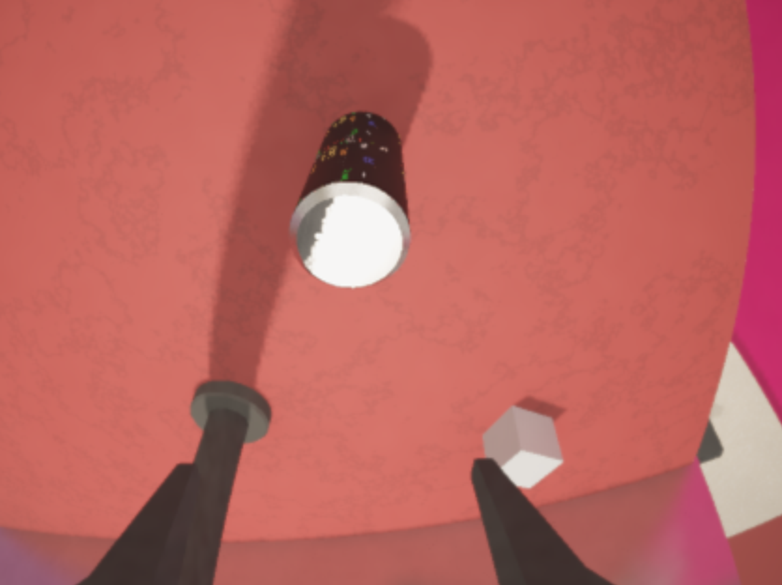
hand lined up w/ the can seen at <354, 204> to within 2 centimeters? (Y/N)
N

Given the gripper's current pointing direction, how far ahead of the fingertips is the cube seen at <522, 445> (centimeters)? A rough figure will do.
23 centimeters

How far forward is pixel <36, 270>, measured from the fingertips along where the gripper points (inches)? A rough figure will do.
12 inches

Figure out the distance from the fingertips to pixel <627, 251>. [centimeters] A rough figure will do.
33 centimeters

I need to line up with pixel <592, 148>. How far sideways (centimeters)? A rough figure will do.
18 centimeters right

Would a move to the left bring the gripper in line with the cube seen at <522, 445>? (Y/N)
N

